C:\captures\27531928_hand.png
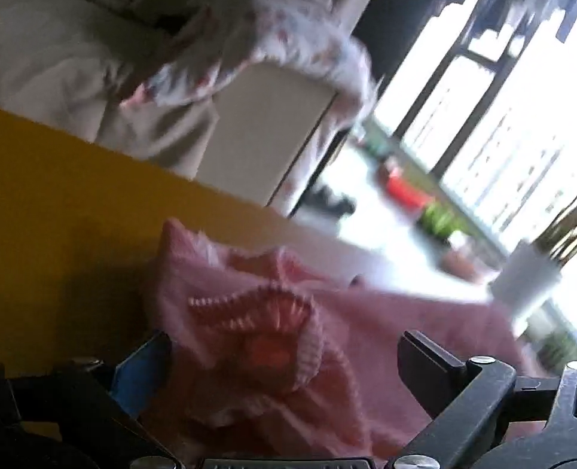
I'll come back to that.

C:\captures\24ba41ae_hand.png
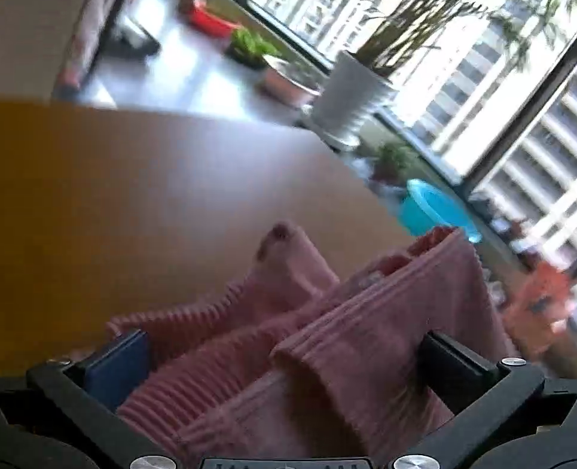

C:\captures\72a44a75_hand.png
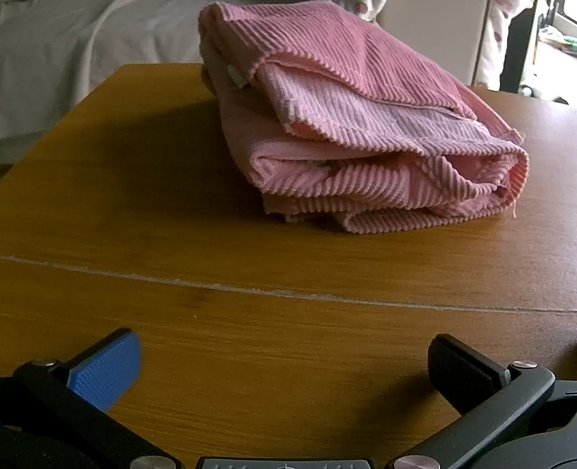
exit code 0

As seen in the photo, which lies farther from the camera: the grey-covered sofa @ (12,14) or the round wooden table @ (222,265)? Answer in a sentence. Looking at the grey-covered sofa @ (12,14) and the round wooden table @ (222,265), the one further back is the grey-covered sofa.
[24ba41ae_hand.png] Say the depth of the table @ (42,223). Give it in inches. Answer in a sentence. The z-distance from the camera to the table @ (42,223) is 7.5 inches.
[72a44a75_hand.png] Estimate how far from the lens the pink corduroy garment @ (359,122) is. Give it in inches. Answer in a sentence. The camera sees the pink corduroy garment @ (359,122) at a depth of 7.6 inches.
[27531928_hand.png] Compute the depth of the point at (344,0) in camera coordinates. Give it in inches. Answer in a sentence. The distance from the camera to the point at (344,0) is 42.8 inches.
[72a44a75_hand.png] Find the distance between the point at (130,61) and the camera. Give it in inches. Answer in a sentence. The camera is separated from the point at (130,61) by 34.2 inches.
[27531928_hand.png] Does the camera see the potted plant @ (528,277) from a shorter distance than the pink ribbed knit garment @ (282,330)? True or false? false
